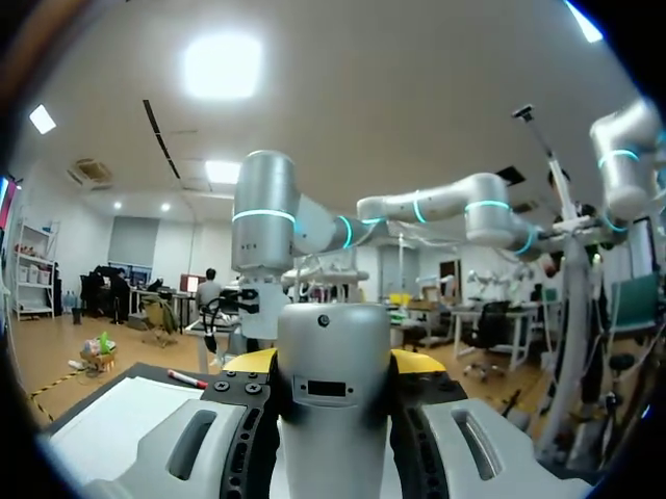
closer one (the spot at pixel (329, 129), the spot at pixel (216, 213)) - the spot at pixel (329, 129)
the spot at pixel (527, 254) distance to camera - 0.55m
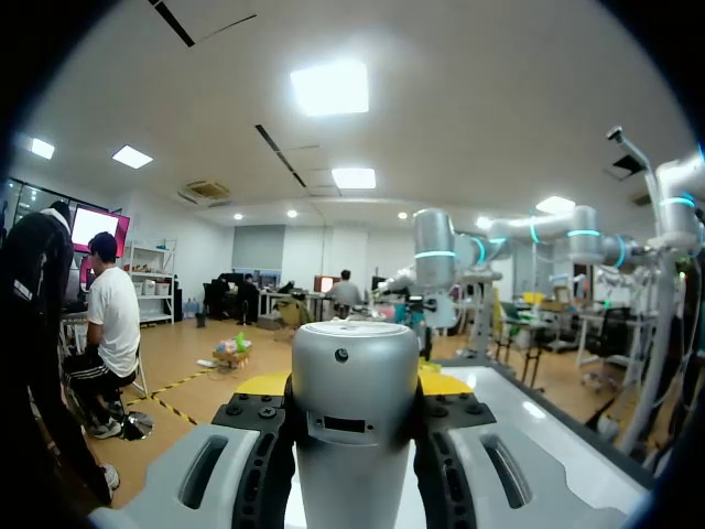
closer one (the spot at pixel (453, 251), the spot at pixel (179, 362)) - the spot at pixel (453, 251)
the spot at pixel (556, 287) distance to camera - 3.16m
